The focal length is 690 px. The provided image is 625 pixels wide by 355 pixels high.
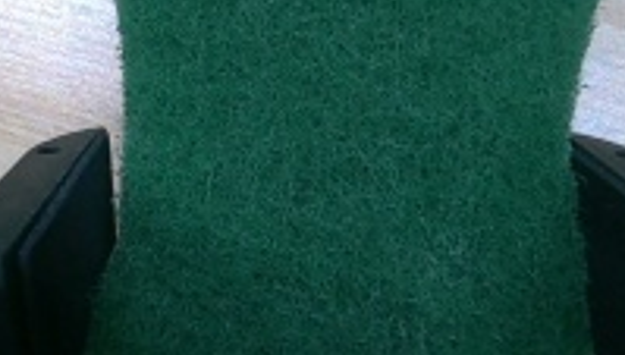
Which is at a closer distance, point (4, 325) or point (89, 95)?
point (4, 325)

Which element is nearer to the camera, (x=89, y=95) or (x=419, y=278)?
(x=419, y=278)

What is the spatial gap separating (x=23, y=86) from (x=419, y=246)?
0.077m

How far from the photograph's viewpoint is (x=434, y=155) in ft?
0.263

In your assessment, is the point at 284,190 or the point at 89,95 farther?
the point at 89,95

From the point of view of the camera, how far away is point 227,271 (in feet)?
0.255

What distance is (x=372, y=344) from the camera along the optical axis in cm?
7.6

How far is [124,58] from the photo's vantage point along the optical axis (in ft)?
0.281

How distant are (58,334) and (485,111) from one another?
0.179ft

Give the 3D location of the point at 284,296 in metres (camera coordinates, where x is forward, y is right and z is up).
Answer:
(0.077, -0.003, -0.013)

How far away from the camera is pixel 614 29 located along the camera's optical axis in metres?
0.124

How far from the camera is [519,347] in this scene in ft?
0.257

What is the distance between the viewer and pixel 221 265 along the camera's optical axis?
0.255 ft

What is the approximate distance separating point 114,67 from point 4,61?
0.019 meters

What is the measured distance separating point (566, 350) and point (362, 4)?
4.6 cm

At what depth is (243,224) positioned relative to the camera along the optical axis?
0.257ft

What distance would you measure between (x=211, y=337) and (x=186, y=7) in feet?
0.130

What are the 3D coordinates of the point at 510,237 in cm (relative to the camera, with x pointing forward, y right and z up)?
(8.1, 2.3, -0.7)

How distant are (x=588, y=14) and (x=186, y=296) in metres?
0.061

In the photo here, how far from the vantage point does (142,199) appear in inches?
3.21

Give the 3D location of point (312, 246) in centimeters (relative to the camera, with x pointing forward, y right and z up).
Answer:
(7.8, 0.0, -0.8)
